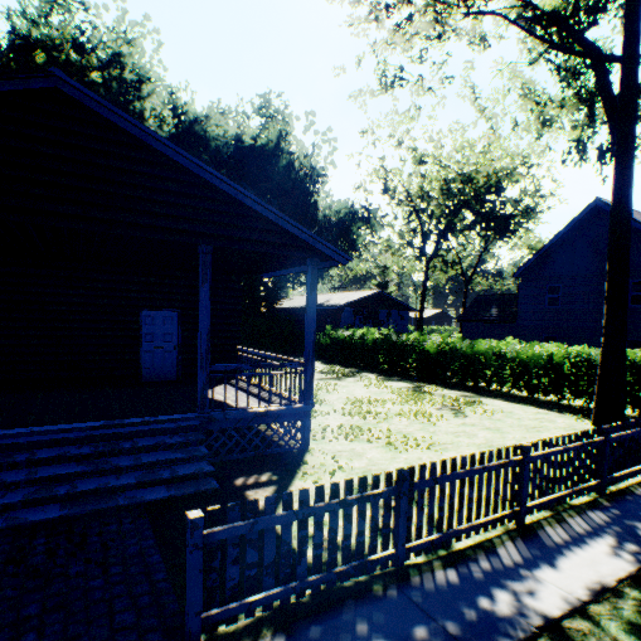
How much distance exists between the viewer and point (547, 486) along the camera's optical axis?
258 inches

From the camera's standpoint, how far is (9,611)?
3.86m

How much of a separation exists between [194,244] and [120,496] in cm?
476

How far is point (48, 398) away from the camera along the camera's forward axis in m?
9.35

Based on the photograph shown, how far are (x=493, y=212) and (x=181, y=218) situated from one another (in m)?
48.4

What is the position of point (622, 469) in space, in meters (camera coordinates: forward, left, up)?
(7.94, -5.98, -2.96)

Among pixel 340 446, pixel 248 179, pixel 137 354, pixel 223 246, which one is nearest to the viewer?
pixel 223 246

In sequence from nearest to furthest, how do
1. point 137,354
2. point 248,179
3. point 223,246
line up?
point 223,246 → point 137,354 → point 248,179

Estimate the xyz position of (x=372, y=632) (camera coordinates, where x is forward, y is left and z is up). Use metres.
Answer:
(3.69, -0.49, -3.01)

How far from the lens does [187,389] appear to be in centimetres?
1115

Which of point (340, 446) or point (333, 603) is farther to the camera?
point (340, 446)

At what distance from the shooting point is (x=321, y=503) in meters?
4.25

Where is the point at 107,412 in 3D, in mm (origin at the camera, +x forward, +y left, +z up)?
(8258, 4484, -1942)

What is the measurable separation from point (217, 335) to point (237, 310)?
43.2 inches

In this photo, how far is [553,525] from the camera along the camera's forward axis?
19.6 ft

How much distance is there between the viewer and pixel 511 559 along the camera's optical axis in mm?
5034

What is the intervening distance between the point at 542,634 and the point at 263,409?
19.9 ft

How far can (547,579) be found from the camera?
4.65 m

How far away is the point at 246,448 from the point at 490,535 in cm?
548

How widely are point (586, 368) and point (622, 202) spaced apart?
608 centimetres

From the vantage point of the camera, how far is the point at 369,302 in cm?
4741

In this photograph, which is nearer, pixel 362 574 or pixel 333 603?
pixel 333 603

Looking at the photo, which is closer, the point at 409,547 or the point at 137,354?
the point at 409,547
